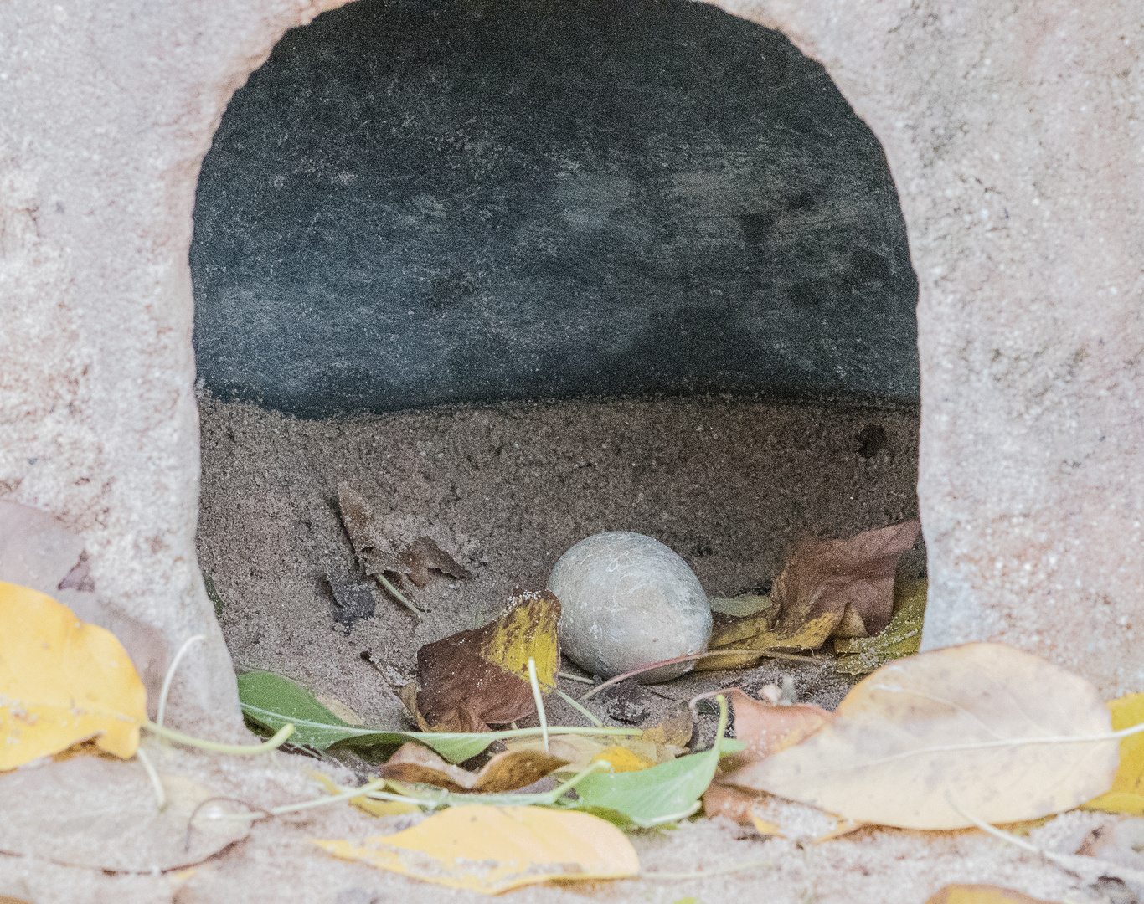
Find the depth of the brown dried leaf @ <466, 781>. Report lengths in mm. A rough figure will do. Leave out the unit.
294
Need depth of the green leaf @ <327, 727> from the camera. Report lengths in mm. A rough figure will do. Leave out the unit.
349
In this photo, does point <733, 145> lie less than 210 mm from the point the shot was taken from?
No.
I'd like the distance from the camera to point <1061, 538>. Report lengths in mm. A rough figure will do. Leave out the unit.
284
